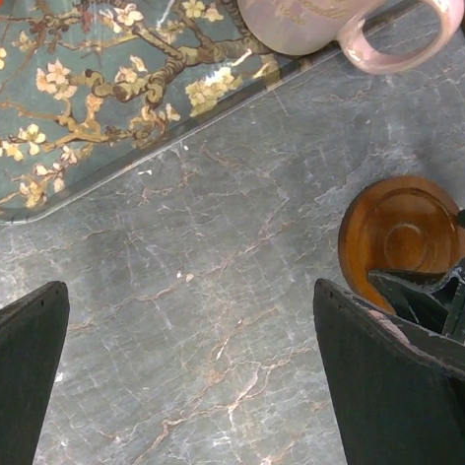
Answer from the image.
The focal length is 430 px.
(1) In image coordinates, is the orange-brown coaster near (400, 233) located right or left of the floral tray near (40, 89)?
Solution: right
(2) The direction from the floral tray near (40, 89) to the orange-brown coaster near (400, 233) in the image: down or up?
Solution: down
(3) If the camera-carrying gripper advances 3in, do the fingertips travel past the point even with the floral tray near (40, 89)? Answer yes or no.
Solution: no
